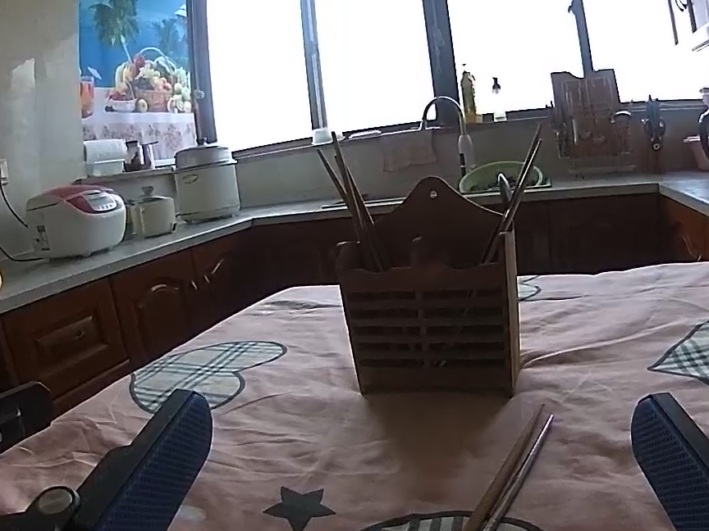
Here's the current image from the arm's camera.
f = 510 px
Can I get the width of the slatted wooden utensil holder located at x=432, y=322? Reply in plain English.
Probably around 5.9 in.
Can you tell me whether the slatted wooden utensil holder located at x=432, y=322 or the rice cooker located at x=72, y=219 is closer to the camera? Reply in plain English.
That's the slatted wooden utensil holder.
